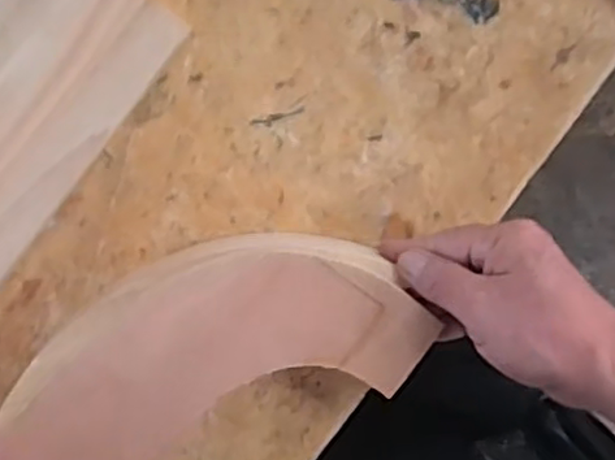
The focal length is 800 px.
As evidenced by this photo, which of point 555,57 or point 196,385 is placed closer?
point 196,385

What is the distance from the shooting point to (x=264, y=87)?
477 mm

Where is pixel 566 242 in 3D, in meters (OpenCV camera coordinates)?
(0.435, 0.019, 1.336)

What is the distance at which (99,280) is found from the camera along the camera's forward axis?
486 millimetres

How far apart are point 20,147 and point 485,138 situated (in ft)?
0.88

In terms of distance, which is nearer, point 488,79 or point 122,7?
point 122,7

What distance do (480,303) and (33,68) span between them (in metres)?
0.26

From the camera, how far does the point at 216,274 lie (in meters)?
0.44

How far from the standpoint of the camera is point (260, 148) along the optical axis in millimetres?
483

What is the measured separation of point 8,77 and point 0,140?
0.03m

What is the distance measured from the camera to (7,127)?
42.5cm

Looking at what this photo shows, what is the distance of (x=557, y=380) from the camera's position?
39.1cm

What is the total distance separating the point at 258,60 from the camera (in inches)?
18.60

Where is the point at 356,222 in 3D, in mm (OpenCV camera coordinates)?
(31, -5, 496)

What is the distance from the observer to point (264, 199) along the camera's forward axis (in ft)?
1.60

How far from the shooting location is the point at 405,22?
0.47 metres

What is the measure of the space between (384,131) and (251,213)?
0.10 meters

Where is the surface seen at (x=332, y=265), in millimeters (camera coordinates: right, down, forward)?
(14, 19, 444)

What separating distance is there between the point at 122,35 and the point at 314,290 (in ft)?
0.56

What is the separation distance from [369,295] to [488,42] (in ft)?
0.56
